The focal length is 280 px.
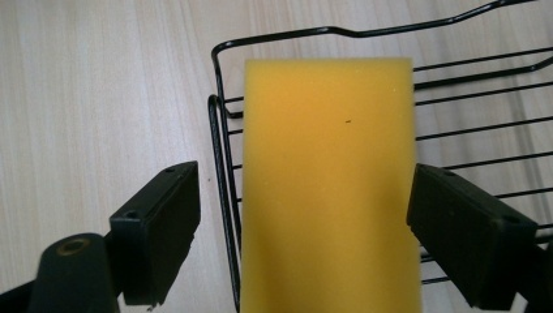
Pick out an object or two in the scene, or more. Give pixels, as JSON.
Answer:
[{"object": "sponge", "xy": [330, 189]}]

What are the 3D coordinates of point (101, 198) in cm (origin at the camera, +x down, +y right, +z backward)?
(2.8, -11.5, -18.5)

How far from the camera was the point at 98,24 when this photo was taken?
19.4 cm

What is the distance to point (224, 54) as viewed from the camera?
189mm

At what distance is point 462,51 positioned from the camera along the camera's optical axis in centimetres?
18.4

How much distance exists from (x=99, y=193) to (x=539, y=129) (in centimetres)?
28.5

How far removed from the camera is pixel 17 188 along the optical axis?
18.7cm

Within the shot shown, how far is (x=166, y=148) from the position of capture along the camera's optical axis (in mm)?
186

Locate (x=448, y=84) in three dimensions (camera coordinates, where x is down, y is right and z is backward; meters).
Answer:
(-0.047, 0.111, -0.182)

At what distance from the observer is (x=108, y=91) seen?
19.0 cm

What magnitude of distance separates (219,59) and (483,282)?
0.178 metres

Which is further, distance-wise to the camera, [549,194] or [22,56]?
[22,56]

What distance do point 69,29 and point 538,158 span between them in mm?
321

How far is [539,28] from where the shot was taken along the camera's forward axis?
0.182 metres

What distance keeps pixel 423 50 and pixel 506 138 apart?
77mm

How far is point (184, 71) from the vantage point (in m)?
0.189
